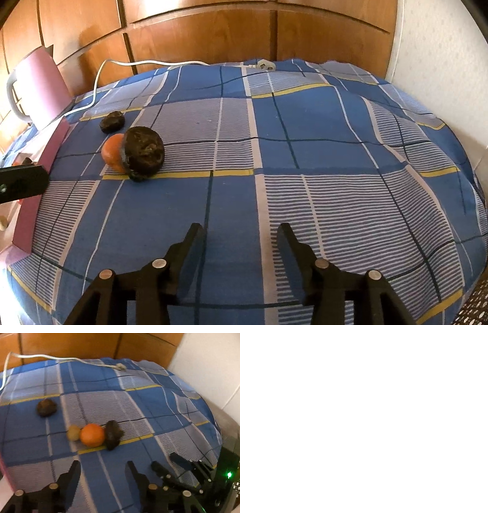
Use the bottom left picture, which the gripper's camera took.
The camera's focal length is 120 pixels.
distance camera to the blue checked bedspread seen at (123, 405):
287mm
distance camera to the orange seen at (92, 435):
180mm
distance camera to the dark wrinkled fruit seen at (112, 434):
183mm
